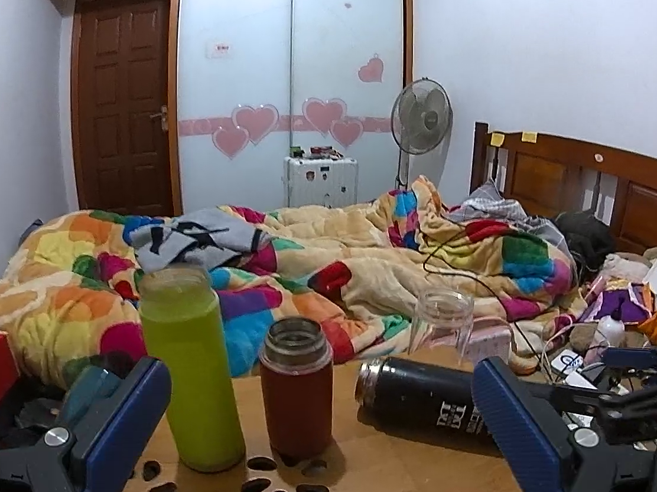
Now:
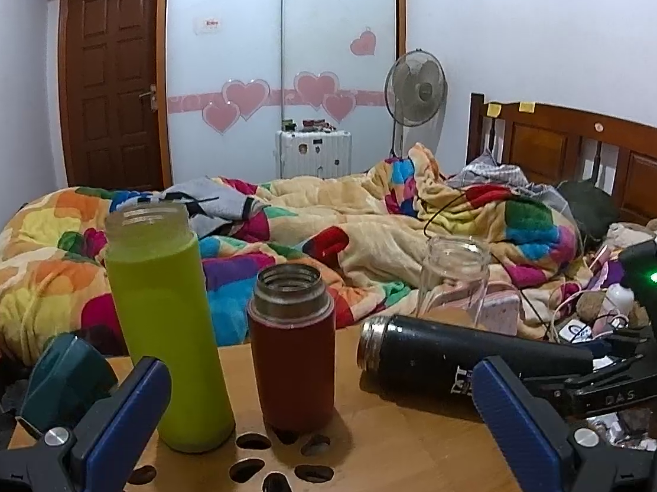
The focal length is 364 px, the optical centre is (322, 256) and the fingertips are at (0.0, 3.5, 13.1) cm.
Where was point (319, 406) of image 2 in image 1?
[318, 435]
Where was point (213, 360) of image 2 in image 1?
[228, 393]
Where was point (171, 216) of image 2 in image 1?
[196, 285]
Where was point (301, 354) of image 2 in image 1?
[304, 395]
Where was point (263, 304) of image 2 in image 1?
[272, 354]
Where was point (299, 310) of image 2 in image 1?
[302, 359]
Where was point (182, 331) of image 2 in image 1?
[204, 373]
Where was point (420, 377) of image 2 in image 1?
[409, 411]
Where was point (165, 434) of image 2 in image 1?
[184, 455]
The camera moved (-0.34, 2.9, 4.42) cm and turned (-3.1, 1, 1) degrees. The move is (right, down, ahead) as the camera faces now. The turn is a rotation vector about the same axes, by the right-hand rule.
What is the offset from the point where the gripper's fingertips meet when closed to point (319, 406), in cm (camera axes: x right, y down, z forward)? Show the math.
In image 1: (318, 435)
Lens distortion: too large to triangulate
Estimated depth: about 26.1 cm
Right of the camera: about -0.2 cm
Down from the camera: about 11.4 cm
From the fingertips = (right, down, depth) - fingertips = (-0.2, 11.4, 26.1) - (0.0, 3.5, 13.1) = (-0.2, 7.9, 13.0) cm
Between the fingers? no
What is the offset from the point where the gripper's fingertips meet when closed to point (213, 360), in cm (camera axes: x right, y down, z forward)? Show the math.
In image 1: (228, 393)
Lens distortion: too large to triangulate
Estimated depth: about 23.2 cm
Right of the camera: about -7.4 cm
Down from the camera: about 7.0 cm
From the fingertips = (right, down, depth) - fingertips = (-7.4, 7.0, 23.2) - (0.0, 3.5, 13.1) = (-7.4, 3.5, 10.1) cm
Between the fingers? no
